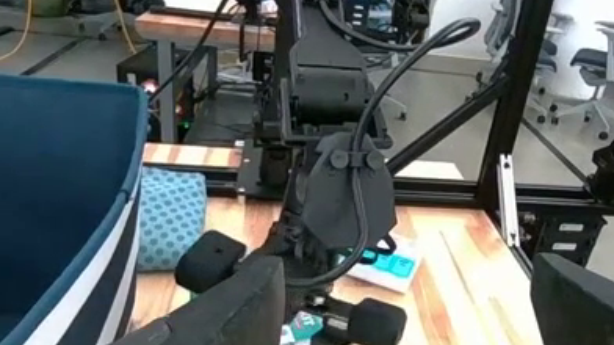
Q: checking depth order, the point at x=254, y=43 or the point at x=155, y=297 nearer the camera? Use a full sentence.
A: Between the point at x=254, y=43 and the point at x=155, y=297, the one more in the foreground is the point at x=155, y=297.
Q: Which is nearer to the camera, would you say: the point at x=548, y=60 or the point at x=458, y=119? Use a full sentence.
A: Between the point at x=548, y=60 and the point at x=458, y=119, the one that comes first in depth is the point at x=458, y=119.
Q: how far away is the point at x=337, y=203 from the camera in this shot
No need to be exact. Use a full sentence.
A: The point at x=337, y=203 has a depth from the camera of 1 ft.
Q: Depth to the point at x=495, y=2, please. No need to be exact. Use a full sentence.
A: Along the camera's viewing axis, the point at x=495, y=2 is 15 ft out.
